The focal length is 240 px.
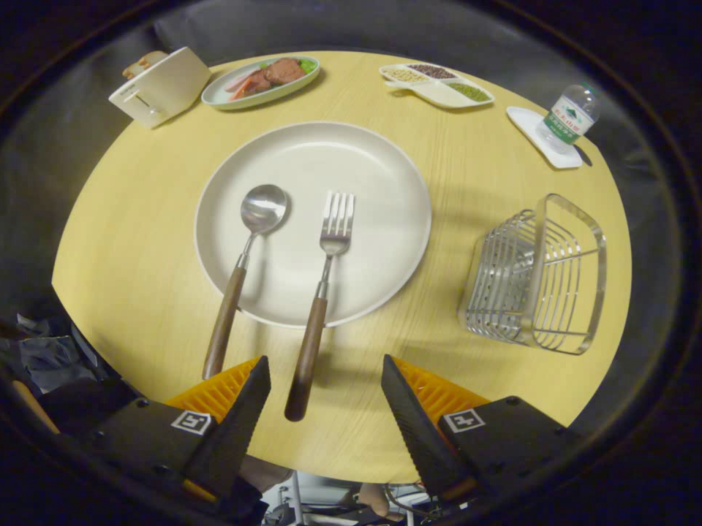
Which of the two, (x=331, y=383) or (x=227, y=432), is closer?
(x=227, y=432)

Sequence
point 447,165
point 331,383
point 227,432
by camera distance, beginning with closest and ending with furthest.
point 227,432, point 331,383, point 447,165

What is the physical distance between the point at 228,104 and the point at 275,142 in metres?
0.172

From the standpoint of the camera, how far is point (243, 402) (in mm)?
85

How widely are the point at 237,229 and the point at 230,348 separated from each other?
0.138 meters

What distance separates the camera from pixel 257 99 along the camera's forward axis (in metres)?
0.255

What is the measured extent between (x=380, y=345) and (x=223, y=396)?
5.55 inches

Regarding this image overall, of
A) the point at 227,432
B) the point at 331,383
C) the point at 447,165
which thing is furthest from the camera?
the point at 447,165

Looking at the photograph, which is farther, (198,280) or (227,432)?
(198,280)

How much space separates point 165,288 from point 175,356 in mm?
93

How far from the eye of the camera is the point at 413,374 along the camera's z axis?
0.393ft

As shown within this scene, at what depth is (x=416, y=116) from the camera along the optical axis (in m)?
0.257

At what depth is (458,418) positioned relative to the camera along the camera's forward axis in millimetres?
67

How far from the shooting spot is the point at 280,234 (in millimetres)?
218

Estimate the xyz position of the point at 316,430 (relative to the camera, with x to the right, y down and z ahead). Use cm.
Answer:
(-2.9, 18.5, 17.4)

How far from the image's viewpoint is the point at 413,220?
0.661ft

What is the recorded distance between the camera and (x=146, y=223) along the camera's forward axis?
0.246 m

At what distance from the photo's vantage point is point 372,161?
8.91 inches

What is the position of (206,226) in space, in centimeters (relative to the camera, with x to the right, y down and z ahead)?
(-13.9, -4.3, 20.1)

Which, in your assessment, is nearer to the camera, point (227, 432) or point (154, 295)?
point (227, 432)

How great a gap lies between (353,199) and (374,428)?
0.251m

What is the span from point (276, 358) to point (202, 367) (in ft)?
0.300

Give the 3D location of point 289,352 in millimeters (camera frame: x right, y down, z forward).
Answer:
(-55, 94, 200)
